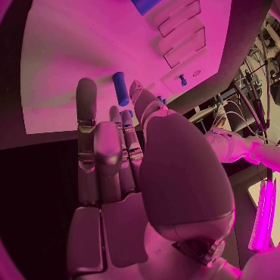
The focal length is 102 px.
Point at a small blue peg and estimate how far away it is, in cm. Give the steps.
Pixel: (120, 88)
Endpoints: (117, 71), (124, 106)
Span in pixels = √((124 - 117)² + (106 - 71)²) = 36 px
Physical span ≈ 4.6 cm
Distance = focal length × physical span / span in pixels = 102 × 4.6 / 36 = 13.0 cm
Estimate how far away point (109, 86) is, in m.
0.159
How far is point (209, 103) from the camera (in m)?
1.507
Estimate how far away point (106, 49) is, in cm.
10.0
